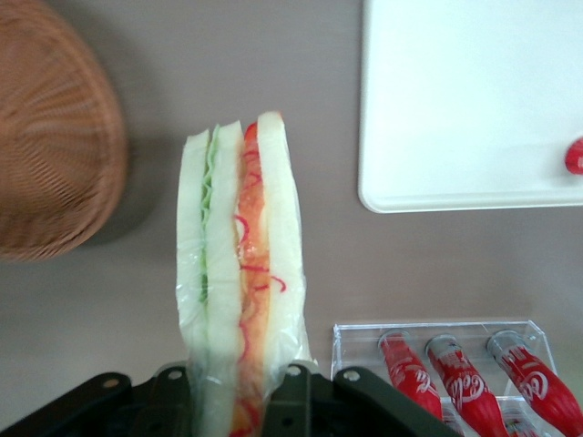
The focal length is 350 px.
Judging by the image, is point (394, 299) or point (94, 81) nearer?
point (94, 81)

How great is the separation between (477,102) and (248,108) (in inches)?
10.49

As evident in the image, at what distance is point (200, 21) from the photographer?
0.373 metres

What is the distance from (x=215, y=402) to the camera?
11.6cm

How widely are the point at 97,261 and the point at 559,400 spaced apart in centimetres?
58.7

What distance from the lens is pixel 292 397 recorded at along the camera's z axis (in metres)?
0.099

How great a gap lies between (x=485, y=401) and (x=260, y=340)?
40.1cm

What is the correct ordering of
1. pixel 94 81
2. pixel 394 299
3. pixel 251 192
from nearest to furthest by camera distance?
pixel 251 192 → pixel 94 81 → pixel 394 299

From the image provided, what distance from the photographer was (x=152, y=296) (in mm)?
498

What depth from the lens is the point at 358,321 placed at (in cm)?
52.3

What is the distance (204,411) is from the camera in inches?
4.53

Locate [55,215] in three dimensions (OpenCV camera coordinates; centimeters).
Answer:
(-29.1, -1.0, 42.7)

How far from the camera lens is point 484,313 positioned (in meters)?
0.521

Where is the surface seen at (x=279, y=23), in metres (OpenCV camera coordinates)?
(-0.016, -0.214, 0.375)

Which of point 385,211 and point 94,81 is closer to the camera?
point 94,81

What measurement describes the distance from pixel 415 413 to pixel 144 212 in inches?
16.71

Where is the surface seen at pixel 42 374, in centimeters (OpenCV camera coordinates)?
(-39.1, 23.6, 54.6)

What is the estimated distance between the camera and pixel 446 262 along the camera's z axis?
1.603 feet

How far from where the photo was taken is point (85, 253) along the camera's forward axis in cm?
46.9

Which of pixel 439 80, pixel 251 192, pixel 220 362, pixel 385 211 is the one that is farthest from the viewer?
pixel 385 211

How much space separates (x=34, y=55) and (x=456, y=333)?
0.640m

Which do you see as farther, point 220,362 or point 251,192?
point 251,192

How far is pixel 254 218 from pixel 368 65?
31.9 cm
